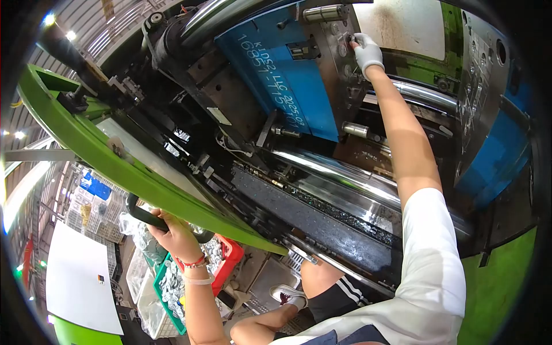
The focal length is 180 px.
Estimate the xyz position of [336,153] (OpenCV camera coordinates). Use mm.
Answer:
(323, -121, 849)

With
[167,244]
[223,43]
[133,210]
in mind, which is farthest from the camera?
[223,43]

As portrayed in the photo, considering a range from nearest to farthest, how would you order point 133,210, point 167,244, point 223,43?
1. point 133,210
2. point 167,244
3. point 223,43

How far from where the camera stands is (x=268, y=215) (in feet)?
1.679

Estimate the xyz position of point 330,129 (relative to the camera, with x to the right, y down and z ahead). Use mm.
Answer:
(141, -118, 408)

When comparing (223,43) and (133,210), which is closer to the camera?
(133,210)

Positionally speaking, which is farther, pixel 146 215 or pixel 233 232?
pixel 233 232

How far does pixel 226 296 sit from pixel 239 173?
0.771 meters

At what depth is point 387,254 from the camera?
384mm

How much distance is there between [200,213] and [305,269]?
1.223 ft

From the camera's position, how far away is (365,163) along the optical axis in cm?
77.7

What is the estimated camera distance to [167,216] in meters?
0.254

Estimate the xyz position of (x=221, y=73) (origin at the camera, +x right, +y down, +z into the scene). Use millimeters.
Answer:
(-118, -237, 342)

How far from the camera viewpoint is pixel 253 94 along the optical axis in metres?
0.416

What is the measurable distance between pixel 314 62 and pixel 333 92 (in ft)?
0.303

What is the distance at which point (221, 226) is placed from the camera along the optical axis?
0.282 meters

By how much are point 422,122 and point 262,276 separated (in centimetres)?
126.0

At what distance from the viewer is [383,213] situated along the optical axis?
1.401ft

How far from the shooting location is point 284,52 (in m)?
0.269

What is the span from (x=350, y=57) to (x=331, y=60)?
99 millimetres

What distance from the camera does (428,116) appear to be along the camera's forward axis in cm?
46.0

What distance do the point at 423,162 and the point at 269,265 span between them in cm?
110.5

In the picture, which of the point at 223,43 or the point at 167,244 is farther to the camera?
the point at 223,43
